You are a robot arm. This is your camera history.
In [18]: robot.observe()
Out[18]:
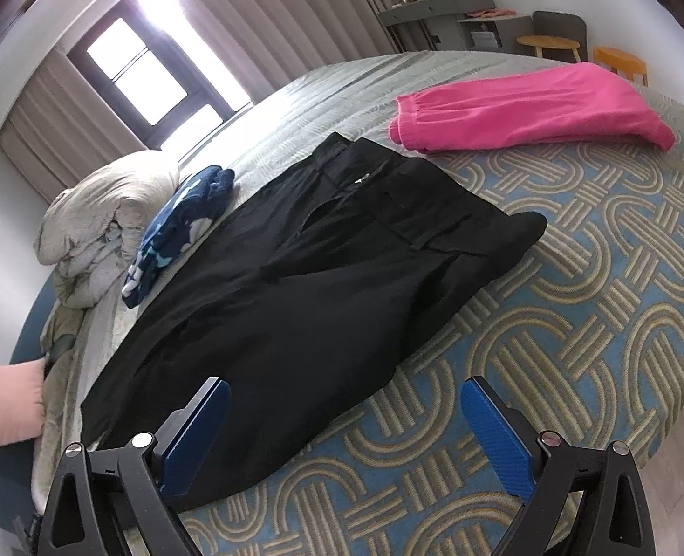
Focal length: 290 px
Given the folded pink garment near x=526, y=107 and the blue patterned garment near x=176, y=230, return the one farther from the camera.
the blue patterned garment

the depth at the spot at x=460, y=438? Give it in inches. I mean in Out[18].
~4.3in

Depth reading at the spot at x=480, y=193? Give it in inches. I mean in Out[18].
~8.0in

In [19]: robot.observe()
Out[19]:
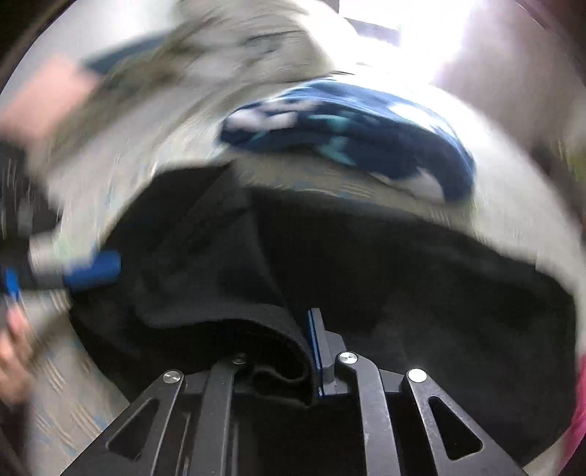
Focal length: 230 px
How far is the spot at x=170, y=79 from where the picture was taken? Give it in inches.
~20.9in

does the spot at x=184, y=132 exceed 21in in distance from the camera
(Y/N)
N

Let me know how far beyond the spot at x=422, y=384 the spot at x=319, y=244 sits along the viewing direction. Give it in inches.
~3.8in

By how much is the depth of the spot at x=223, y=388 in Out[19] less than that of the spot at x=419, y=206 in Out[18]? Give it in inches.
5.7in

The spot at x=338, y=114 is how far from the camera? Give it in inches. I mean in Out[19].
~8.1in

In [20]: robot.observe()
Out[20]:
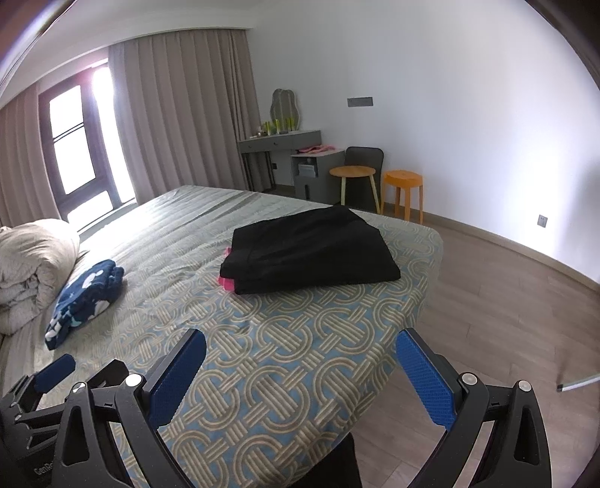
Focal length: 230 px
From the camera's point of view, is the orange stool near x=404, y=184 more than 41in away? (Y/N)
Y

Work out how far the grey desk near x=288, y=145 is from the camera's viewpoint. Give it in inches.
~91.0in

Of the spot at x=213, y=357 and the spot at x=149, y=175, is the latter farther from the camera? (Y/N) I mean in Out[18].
Y

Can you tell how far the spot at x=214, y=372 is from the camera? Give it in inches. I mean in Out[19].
~2.8in

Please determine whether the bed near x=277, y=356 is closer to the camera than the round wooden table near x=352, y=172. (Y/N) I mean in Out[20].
Y

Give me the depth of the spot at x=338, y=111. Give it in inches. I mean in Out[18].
~20.5in

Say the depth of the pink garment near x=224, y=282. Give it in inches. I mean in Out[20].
~15.3in

